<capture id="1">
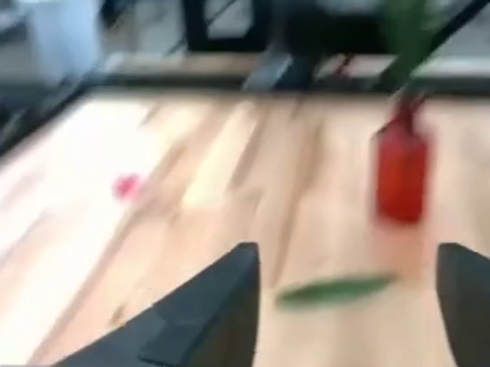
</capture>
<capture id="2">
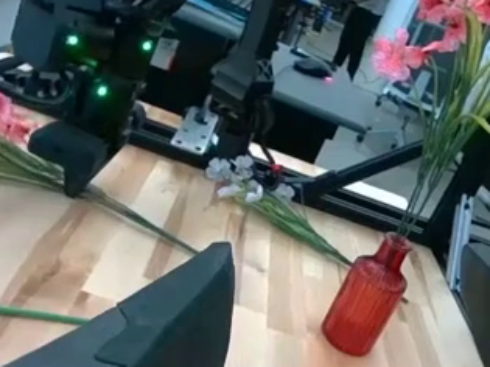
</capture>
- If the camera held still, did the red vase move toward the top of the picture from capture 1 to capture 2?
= no
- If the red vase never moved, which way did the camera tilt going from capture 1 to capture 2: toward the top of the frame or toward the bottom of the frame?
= toward the top of the frame
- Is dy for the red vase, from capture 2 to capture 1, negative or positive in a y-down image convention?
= negative
